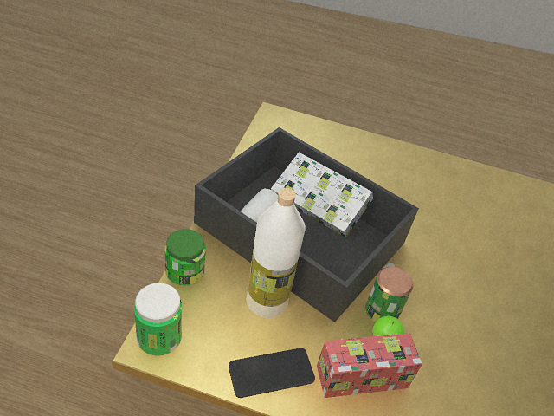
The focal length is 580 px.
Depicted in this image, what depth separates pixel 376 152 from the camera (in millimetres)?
1603

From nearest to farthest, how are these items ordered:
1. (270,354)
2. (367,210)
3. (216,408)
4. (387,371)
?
(387,371), (270,354), (367,210), (216,408)

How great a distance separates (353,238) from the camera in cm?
135.9

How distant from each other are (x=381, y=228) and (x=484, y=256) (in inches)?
10.00

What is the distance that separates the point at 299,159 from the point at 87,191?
1.588m

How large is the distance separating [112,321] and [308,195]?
121.2cm

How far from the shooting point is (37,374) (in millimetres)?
1993

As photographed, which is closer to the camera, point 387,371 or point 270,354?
point 387,371

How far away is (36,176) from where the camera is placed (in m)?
2.661

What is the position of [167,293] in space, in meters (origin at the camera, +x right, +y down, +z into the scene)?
(-0.198, 0.154, 1.041)

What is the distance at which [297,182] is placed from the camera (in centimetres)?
131.2

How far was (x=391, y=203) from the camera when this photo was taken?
1317 millimetres

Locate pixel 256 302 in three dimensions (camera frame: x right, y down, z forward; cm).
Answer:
(-4.1, 18.8, 115.2)

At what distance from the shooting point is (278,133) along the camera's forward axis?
4.684 feet

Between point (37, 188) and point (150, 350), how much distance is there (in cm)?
179.1

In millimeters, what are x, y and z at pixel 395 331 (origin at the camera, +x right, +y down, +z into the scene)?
(231, 241, 1126)

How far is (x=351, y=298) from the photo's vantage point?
119.7 centimetres

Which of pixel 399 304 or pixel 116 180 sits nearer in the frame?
pixel 399 304

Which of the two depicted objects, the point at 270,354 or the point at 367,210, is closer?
the point at 270,354

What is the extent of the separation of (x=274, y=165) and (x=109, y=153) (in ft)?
5.132

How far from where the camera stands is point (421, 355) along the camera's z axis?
115.9 centimetres

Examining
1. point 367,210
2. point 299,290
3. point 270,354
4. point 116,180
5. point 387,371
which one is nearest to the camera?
point 387,371

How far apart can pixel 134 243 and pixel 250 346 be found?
1.441 metres
